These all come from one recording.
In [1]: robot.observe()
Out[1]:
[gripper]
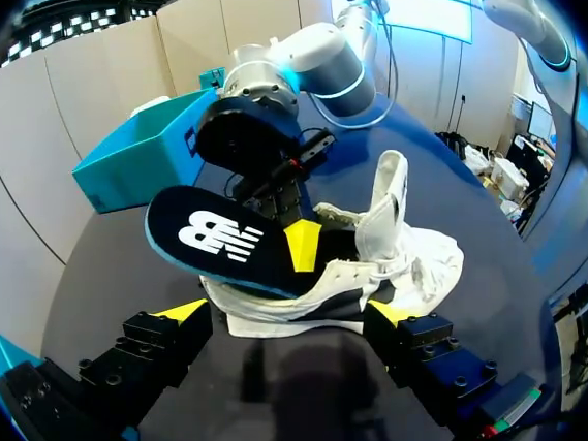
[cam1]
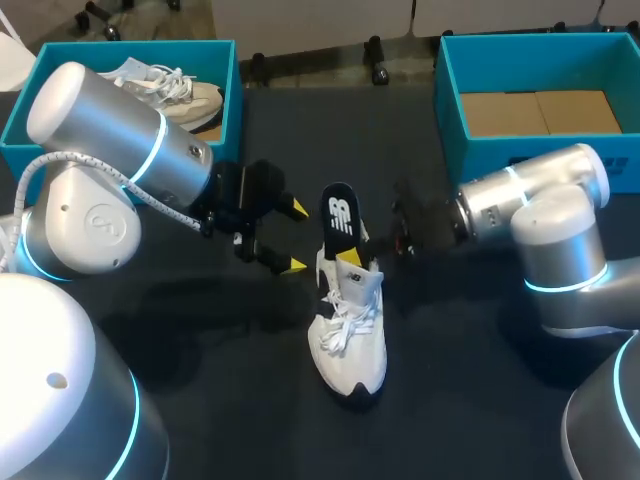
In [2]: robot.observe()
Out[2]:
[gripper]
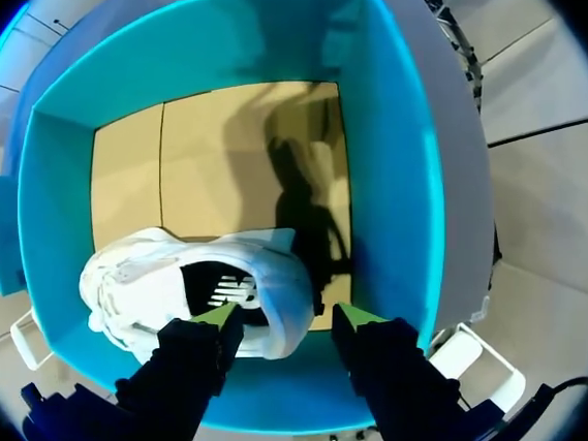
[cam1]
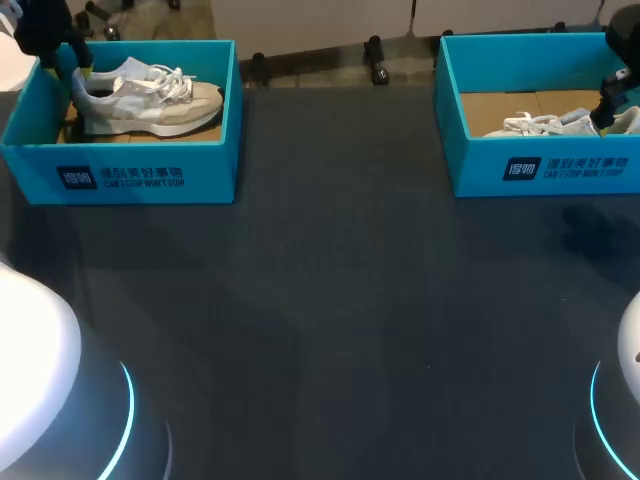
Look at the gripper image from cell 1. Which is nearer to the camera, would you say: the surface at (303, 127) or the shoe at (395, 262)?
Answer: the shoe at (395, 262)
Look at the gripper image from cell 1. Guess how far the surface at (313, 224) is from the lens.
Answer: 6.6 in
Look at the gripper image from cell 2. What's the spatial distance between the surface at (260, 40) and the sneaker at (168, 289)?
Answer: 8.2 in
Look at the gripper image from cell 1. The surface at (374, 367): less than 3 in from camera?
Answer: no
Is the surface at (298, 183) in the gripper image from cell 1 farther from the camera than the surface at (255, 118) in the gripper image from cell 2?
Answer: no
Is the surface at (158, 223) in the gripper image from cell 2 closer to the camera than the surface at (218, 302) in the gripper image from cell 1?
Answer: no
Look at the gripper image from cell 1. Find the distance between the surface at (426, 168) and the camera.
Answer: 15.8 in
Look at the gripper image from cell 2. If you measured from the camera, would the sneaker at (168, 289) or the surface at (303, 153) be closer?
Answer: the sneaker at (168, 289)
